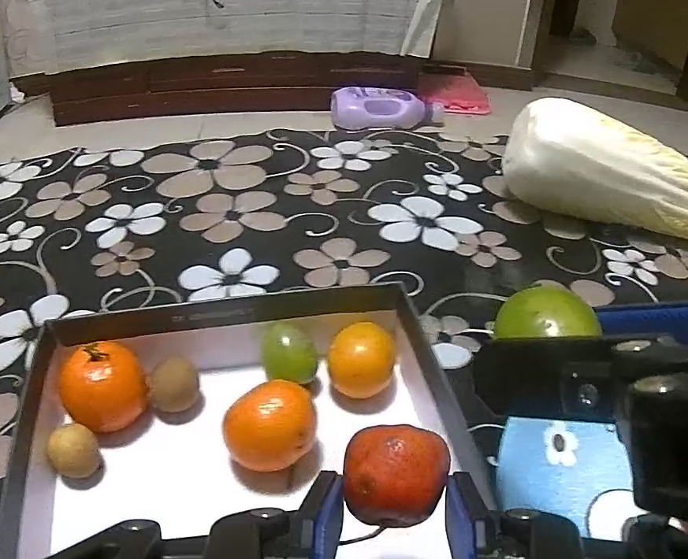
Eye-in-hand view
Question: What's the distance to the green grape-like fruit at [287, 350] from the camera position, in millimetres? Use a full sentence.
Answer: The green grape-like fruit at [287, 350] is at a depth of 267 millimetres.

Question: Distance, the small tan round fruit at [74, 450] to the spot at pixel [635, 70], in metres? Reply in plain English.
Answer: Straight-line distance, the small tan round fruit at [74, 450] to the spot at pixel [635, 70]: 3.242 metres.

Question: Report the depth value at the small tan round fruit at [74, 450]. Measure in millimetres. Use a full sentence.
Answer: Looking through the camera, the small tan round fruit at [74, 450] is about 224 millimetres away.

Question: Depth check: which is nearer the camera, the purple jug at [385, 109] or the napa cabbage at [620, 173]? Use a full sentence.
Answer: Out of the purple jug at [385, 109] and the napa cabbage at [620, 173], closest to the camera is the napa cabbage.

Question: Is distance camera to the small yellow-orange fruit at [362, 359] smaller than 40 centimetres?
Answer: Yes

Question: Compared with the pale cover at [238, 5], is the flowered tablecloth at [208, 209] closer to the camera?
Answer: Yes

